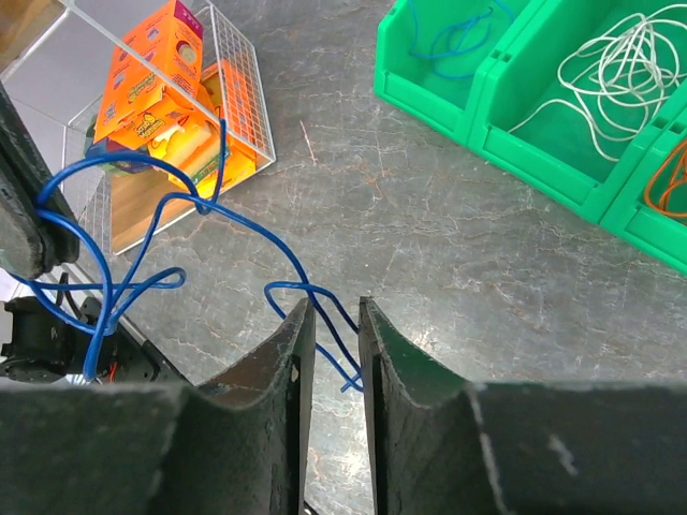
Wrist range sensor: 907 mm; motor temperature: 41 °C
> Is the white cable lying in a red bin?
No, it's in a green bin.
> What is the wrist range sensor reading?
The wrist range sensor reads 907 mm.
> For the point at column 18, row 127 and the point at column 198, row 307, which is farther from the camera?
the point at column 198, row 307
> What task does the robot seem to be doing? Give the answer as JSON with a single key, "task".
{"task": "sorting cables into bins by colour"}
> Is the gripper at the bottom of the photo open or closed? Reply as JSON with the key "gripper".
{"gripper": "open"}
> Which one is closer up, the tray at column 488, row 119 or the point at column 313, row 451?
the tray at column 488, row 119
